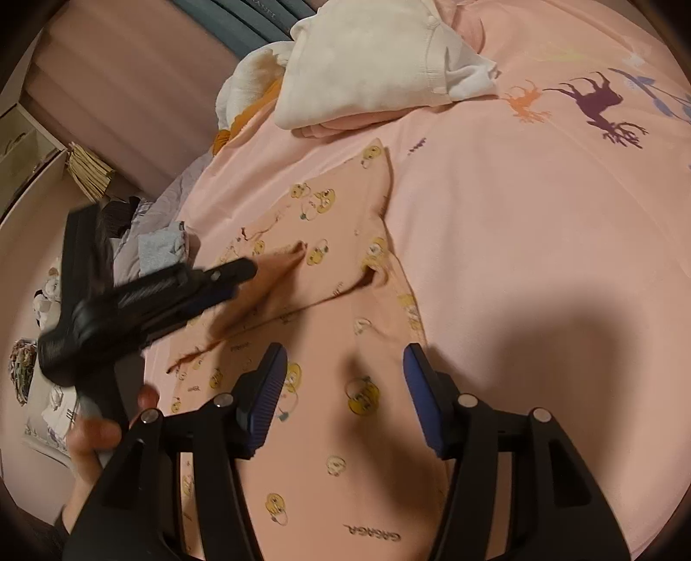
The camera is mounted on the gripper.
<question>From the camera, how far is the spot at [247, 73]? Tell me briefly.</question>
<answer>17.7 inches or so.</answer>
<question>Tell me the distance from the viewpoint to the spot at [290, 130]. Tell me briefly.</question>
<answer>Around 14.5 inches.</answer>
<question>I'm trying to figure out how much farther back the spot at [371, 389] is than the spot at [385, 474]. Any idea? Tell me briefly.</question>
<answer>Around 1.2 inches deeper.</answer>
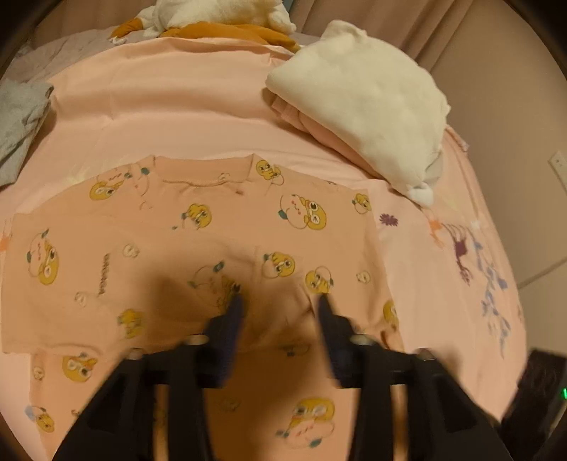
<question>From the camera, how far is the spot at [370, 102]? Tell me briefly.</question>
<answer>9.0 inches or so.</answer>
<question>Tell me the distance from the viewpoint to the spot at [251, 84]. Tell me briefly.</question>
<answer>Around 9.8 inches.</answer>
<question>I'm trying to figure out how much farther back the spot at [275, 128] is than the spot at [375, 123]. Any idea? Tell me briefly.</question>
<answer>Around 2.0 inches deeper.</answer>
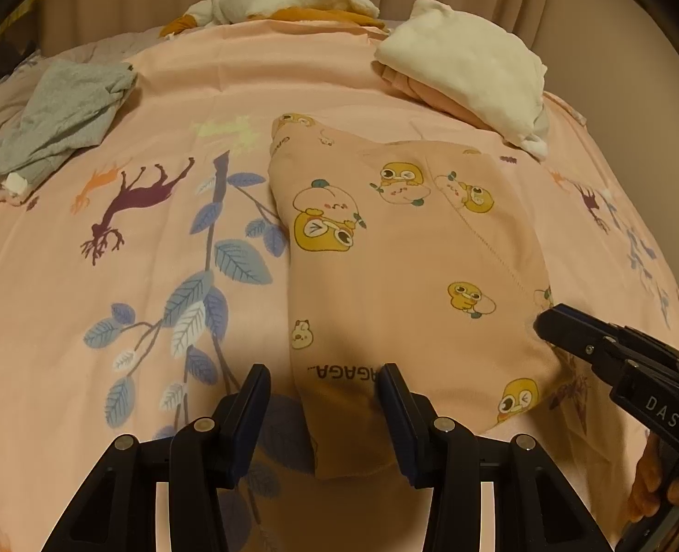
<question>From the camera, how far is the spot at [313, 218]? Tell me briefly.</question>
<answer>5.9 inches or so.</answer>
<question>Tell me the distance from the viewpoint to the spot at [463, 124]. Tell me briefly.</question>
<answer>Around 13.6 inches.</answer>
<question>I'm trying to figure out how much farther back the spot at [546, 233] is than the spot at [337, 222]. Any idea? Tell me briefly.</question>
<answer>Around 3.3 inches deeper.</answer>
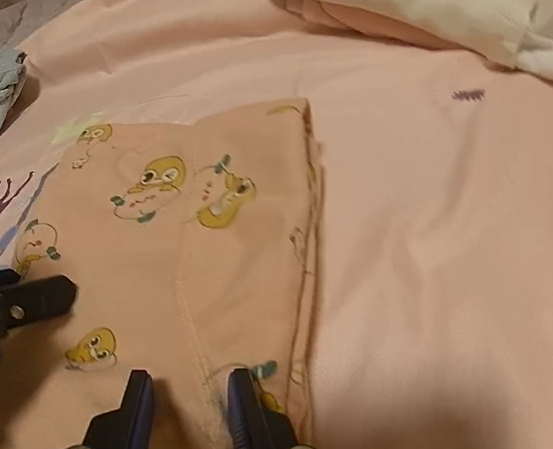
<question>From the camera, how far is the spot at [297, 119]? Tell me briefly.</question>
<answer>7.5 inches or so.</answer>
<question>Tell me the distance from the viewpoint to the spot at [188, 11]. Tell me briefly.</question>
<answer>Around 15.8 inches.</answer>
